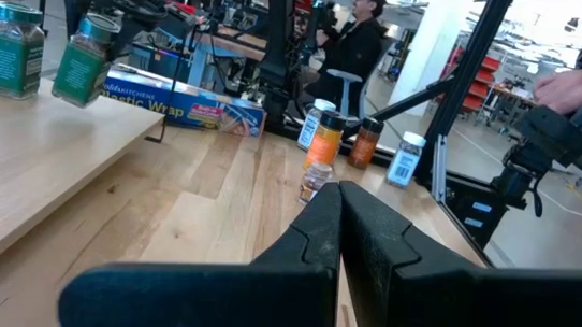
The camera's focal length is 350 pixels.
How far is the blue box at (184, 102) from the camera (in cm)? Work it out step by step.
True size ≈ 7.4 cm
Edges: (179, 122), (189, 85)
Apparent size = √((189 − 179)² + (122 − 85)²) = 38 px
Distance = focal length × true size ÷ apparent size = 350 × 7.4 ÷ 38 = 68.2 cm
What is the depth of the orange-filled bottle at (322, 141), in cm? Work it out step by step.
True size ≈ 4.8 cm
Edges: (313, 138), (338, 148)
Apparent size = √((338 − 313)² + (148 − 138)²) = 27 px
Distance = focal length × true size ÷ apparent size = 350 × 4.8 ÷ 27 = 62.2 cm
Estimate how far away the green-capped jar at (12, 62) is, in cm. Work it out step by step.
True size ≈ 11.0 cm
Edges: (9, 97), (19, 4)
Apparent size = √((19 − 9)² + (97 − 4)²) = 94 px
Distance = focal length × true size ÷ apparent size = 350 × 11.0 ÷ 94 = 41.0 cm
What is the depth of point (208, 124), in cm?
66.1
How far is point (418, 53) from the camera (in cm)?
396.9
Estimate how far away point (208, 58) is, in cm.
231.8
